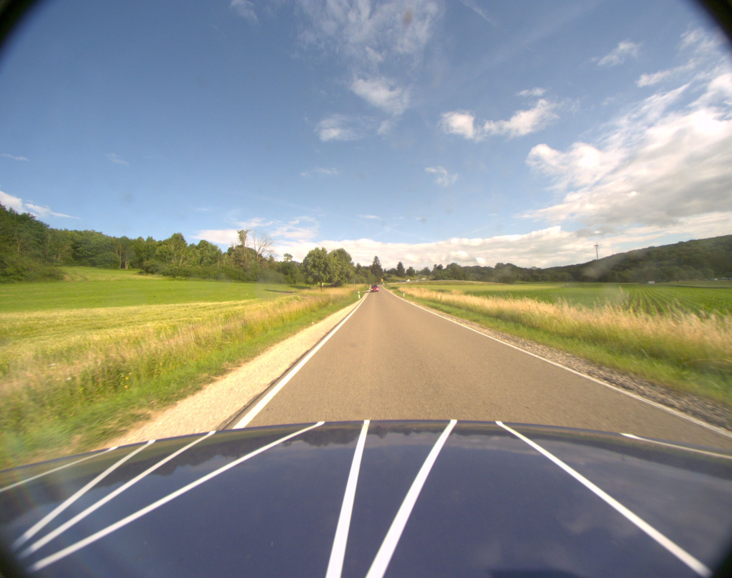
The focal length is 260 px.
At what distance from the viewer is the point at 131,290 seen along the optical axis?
43.6 m

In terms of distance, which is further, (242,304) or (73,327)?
(242,304)

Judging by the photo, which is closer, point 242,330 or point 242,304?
point 242,330

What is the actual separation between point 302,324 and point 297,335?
2.14 metres

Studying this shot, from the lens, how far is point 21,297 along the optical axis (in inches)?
1362

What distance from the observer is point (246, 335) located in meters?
10.3

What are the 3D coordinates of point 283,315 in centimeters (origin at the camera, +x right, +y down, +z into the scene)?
(-461, 129, 1404)

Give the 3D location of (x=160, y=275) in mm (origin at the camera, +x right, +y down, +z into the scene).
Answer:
(-57232, -4597, 71047)

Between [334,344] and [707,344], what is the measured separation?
7802mm

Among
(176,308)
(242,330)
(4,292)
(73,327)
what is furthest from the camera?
(4,292)

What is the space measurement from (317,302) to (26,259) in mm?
68775

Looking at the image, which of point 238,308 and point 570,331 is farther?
point 238,308

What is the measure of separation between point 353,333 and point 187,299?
35.4m

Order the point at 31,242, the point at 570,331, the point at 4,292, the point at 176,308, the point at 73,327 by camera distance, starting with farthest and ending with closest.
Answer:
1. the point at 31,242
2. the point at 4,292
3. the point at 176,308
4. the point at 73,327
5. the point at 570,331

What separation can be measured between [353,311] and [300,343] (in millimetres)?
10175

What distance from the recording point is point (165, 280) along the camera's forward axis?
67538 millimetres

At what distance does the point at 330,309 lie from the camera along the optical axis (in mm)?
20806

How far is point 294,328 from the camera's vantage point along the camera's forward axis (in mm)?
11517

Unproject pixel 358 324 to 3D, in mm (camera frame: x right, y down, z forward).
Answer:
(-420, 1549, 12083)

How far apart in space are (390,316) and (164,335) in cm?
1186

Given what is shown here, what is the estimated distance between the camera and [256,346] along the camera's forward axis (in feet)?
25.7

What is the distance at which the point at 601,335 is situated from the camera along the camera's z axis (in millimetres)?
6749

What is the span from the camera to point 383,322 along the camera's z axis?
41.2ft
